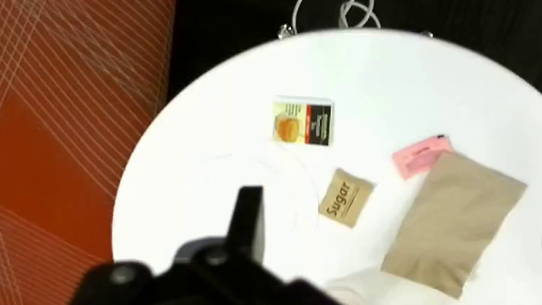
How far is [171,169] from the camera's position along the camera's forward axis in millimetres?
609

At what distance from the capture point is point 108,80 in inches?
33.95

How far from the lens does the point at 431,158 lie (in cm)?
57.0

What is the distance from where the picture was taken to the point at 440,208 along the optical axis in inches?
23.20

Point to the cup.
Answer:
(345, 298)

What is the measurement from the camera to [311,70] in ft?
1.791

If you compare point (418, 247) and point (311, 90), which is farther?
point (418, 247)

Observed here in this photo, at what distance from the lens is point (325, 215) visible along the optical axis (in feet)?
2.011

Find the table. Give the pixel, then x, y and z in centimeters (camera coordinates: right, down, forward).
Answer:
(415, 72), at (15.0, -8.4, 53.5)

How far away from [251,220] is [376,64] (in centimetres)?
43.2

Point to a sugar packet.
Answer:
[348,197]

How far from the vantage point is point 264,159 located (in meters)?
0.591

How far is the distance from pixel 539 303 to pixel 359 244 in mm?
239

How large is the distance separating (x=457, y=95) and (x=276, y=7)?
2.637 ft

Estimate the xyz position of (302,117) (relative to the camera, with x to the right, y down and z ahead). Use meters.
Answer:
(0.035, -0.038, 0.567)

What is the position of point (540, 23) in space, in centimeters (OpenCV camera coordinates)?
(62.8, -30.2, 117.8)

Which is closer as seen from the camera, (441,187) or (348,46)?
(348,46)

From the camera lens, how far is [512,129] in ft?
1.795

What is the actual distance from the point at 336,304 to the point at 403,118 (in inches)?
19.13

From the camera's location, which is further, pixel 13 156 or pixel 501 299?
pixel 13 156
